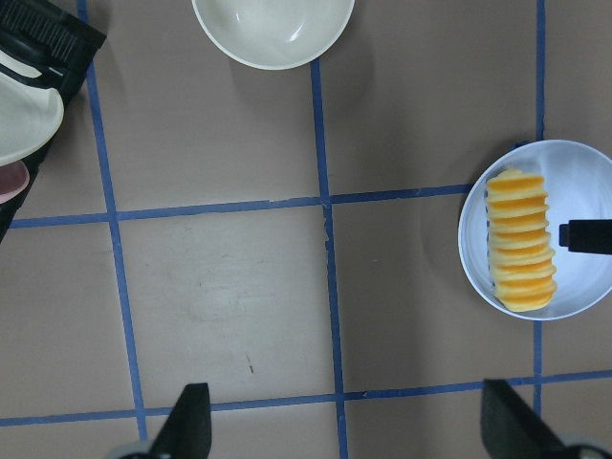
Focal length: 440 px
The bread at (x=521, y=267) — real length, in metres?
0.153
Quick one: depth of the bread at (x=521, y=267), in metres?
0.466
